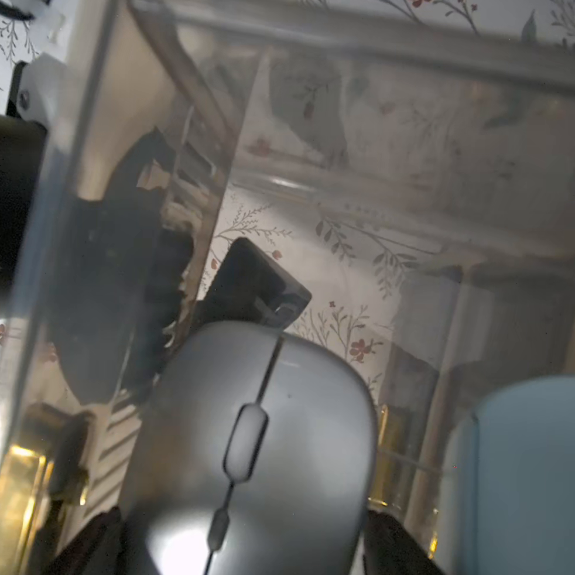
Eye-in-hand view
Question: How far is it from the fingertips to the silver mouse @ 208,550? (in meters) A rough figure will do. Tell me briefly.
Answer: It measures 0.02 m.

